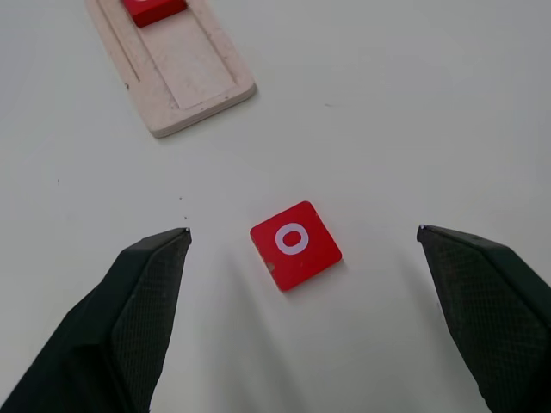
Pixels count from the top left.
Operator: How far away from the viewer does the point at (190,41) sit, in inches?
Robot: 7.8 inches
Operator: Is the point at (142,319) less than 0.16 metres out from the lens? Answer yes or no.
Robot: yes
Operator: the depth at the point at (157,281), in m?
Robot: 0.075 metres
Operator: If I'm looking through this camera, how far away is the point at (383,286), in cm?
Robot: 15.3 centimetres
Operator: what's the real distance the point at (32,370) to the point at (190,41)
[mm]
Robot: 190 millimetres
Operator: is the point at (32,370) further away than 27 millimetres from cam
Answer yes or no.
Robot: yes
